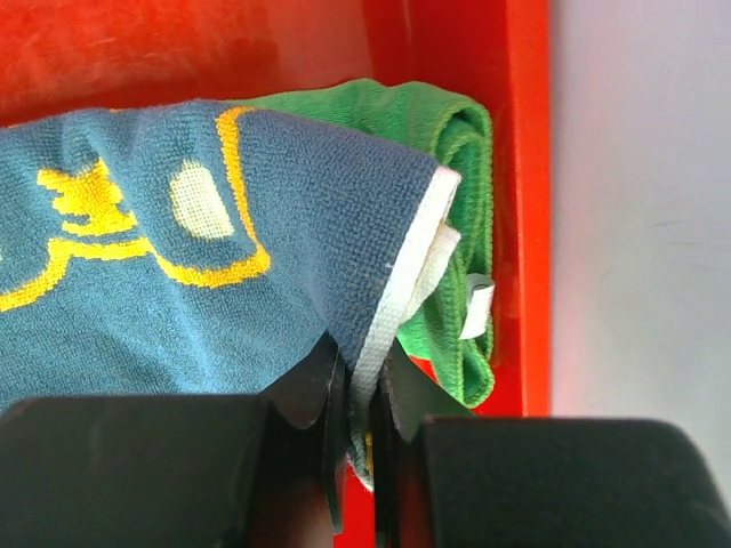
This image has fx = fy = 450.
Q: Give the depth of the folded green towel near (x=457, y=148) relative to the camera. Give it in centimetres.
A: 15.4 cm.
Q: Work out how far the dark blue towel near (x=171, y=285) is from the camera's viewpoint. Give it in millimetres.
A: 157 mm.
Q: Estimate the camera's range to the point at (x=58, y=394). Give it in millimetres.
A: 34 mm.
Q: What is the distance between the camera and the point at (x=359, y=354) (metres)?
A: 0.101 m.
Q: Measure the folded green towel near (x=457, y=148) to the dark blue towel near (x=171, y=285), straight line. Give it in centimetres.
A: 11.0 cm.
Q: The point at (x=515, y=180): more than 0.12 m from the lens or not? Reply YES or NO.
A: YES.
